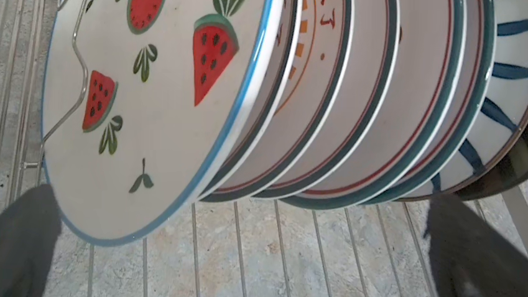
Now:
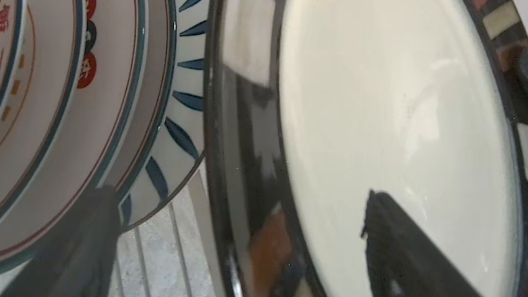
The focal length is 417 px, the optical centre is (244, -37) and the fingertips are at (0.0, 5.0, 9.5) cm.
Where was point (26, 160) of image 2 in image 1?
[367, 102]
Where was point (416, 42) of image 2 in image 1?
out of view
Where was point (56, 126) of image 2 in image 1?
[386, 77]
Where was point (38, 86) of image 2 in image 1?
[366, 39]
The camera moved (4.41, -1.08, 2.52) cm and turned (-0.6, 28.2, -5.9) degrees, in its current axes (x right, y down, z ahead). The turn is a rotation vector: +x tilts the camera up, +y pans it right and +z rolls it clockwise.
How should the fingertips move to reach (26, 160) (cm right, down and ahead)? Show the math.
Match in image 1: (367, 102)
Lens distortion: small
With the camera's turn undone = (367, 102) rotated by (0.6, -28.2, 5.9) degrees = (143, 96)
Parallax in x = 143 - 26 = 117 px
Pixels from centre = 143 - 244 = -101 px
Depth = (focal length · move right - pixels from centre · move ahead) / parallax = (417 · 4.41 - (-101) · 2.52) / 117 = (1838.97 - (-254.52)) / 117 = 2093.49 / 117 = 17.9 cm
Right of the camera ≈ -9.3 cm
Down from the camera ≈ 7.9 cm
From the fingertips = (right, down, depth) - fingertips = (-9.3, 7.9, 17.9) - (0.0, 5.0, 9.5) = (-9.3, 2.9, 8.4) cm
Between the fingers? no
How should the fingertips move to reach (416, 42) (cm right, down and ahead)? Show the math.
Match in image 1: out of view, so can't triangulate
Estimated depth ≈ 18.2 cm
Right of the camera ≈ 7.5 cm
Down from the camera ≈ 3.2 cm
From the fingertips = (right, down, depth) - fingertips = (7.5, 3.2, 18.2) - (0.0, 5.0, 9.5) = (7.5, -1.8, 8.7) cm
Between the fingers? no
